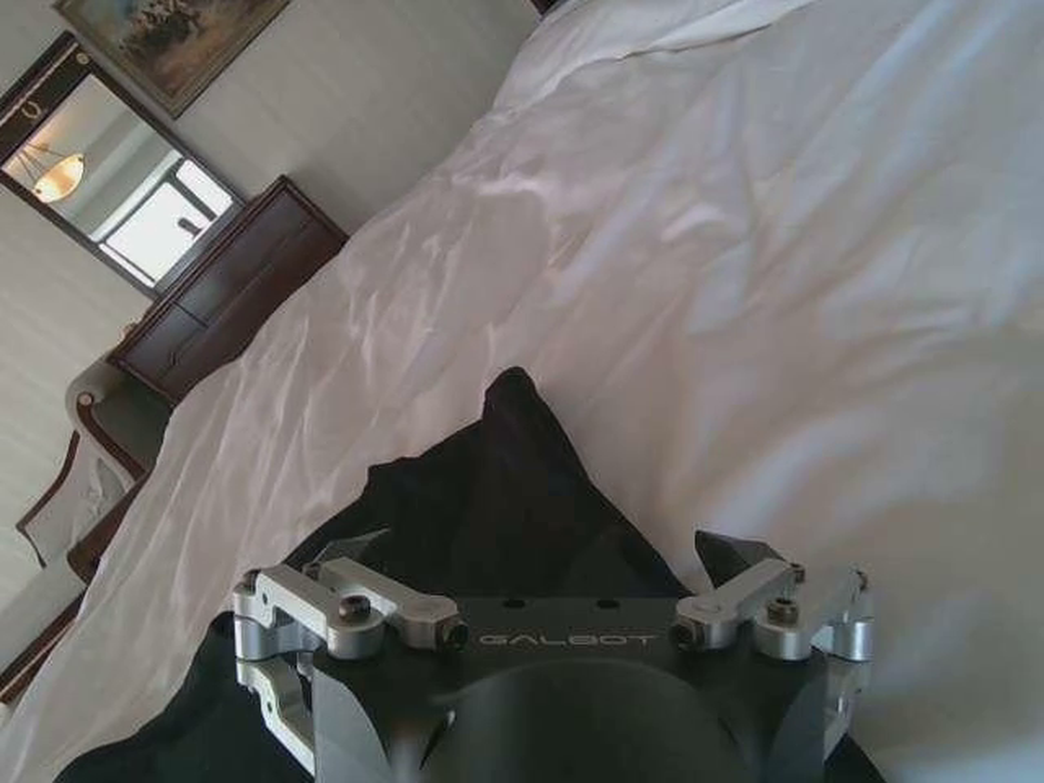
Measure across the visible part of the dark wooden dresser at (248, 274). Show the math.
Actual span ≈ 110.6 cm
Edges: (146, 382), (313, 206)
Apparent span = sqrt((313 - 146)^2 + (382 - 206)^2) = 243 px
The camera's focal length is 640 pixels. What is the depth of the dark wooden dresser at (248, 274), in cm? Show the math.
Distance from the camera = focal length * actual span / apparent span = 640 * 110.6 / 243 = 291.3 cm
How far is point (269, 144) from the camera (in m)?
3.171
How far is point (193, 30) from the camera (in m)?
2.923
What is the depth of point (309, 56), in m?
3.100
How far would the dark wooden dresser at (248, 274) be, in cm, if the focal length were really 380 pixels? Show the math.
Distance from the camera = focal length * actual span / apparent span = 380 * 110.6 / 243 = 173.0 cm
